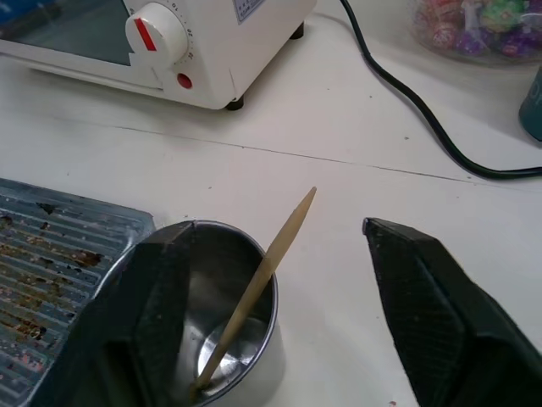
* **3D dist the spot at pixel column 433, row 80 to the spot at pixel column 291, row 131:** 13.9 centimetres
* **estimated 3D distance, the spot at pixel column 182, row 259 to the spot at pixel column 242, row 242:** 6.4 centimetres
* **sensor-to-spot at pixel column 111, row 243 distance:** 21.2 centimetres
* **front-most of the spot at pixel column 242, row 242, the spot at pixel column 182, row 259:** the spot at pixel column 182, row 259
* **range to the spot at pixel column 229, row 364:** 17.2 centimetres
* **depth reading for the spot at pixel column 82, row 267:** 20.4 centimetres
